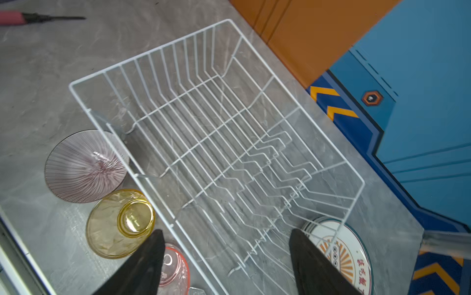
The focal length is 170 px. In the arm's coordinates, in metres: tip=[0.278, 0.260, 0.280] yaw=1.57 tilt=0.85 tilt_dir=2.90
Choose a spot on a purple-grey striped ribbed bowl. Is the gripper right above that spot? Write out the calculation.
Purple-grey striped ribbed bowl: pixel (84, 169)
Spot straight below the gripper: (193, 216)
Offset right in the image ≈ -0.207 m
Offset up in the image ≈ 0.080 m
Image right, in the arm's axes = (cos(yaw), sin(yaw)) = (cos(1.57), sin(1.57)) = (0.001, 1.000)
Image up, in the arm's axes = (-sin(yaw), cos(yaw)) = (-1.000, 0.001)
Move = offset right * image right + offset up * image up = -0.207 * (0.001, 1.000) + 0.080 * (-1.000, 0.001) = (-0.080, -0.207) m
New position = tip + move = (0.278, 0.260) + (-0.080, -0.207) = (0.198, 0.053) m
Distance to move = sqrt((-0.080)^2 + (-0.207)^2) = 0.222 m
Lined up (within 0.02 m)? 0.222 >= 0.02, so no
